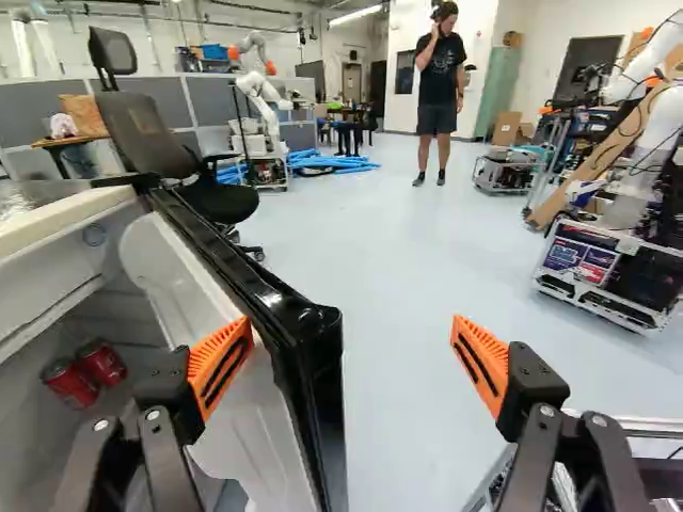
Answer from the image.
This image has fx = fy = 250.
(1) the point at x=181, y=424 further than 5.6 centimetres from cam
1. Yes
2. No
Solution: 1
